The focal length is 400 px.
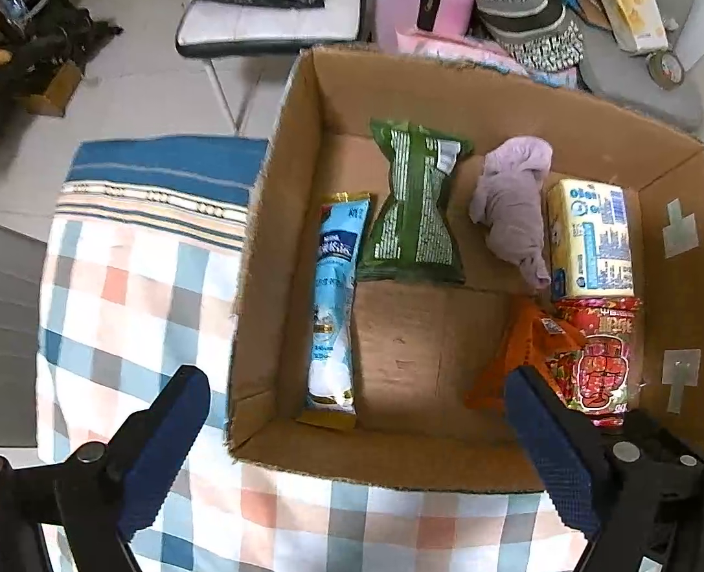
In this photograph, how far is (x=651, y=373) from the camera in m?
0.272

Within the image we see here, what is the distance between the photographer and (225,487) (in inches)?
10.81

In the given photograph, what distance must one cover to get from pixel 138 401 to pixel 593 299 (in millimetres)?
370

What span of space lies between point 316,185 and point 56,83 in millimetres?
1499

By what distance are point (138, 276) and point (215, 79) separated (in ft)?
2.647

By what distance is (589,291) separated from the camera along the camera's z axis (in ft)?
0.833

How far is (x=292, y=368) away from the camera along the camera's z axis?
288mm

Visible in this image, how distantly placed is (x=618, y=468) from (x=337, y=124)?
304mm

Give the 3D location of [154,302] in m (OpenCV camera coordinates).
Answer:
(-0.161, 0.015, 0.297)

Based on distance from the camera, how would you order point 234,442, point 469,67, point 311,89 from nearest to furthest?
point 234,442 → point 469,67 → point 311,89

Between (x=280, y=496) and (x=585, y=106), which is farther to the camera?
(x=280, y=496)

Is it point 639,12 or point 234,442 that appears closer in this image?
point 234,442

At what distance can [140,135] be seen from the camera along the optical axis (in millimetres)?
1129

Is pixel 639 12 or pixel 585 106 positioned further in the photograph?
pixel 639 12

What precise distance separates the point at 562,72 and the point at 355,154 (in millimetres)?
770

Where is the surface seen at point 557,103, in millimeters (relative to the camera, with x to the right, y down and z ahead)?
(144, -125, 229)

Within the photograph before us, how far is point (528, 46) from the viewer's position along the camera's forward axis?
72.1 cm

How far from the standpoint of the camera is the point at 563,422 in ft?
0.275

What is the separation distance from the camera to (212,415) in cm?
28.5

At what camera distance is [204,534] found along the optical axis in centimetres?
26.6

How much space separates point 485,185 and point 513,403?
213mm

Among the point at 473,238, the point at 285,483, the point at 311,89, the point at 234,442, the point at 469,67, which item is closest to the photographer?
the point at 234,442

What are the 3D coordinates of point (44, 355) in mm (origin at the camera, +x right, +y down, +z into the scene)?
(-296, 73, 295)
